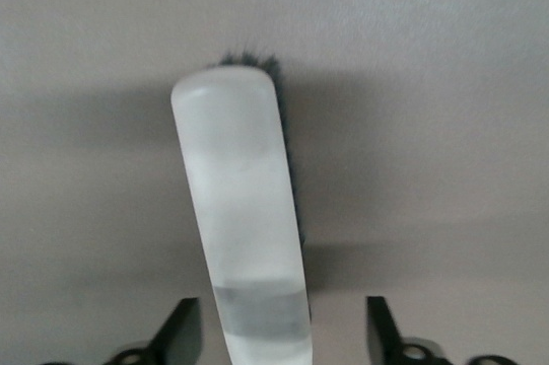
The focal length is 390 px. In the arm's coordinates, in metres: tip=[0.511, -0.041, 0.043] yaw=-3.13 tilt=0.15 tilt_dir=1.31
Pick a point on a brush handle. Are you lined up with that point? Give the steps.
Brush handle: at (226, 115)
Going straight down, the gripper lands at: (284, 302)
Offset right in the image ≈ -0.019 m
Offset up in the image ≈ 0.082 m
Image right, in the arm's axes = (cos(yaw), sin(yaw)) = (cos(-3.13), sin(-3.13)) = (-1.000, -0.012)
Image up, in the arm's axes = (-sin(yaw), cos(yaw)) = (0.012, -1.000)
Move = offset right × image right + offset up × image up = -0.019 × (-1.000, -0.012) + 0.082 × (0.012, -1.000) = (0.020, -0.082) m
New position = tip + move = (0.511, -0.041) + (0.020, -0.082) = (0.531, -0.123) m
Length of the move = √(0.020² + (-0.082)²) = 0.084 m
Lined up (within 0.02 m)? 0.084 ≥ 0.02, so no
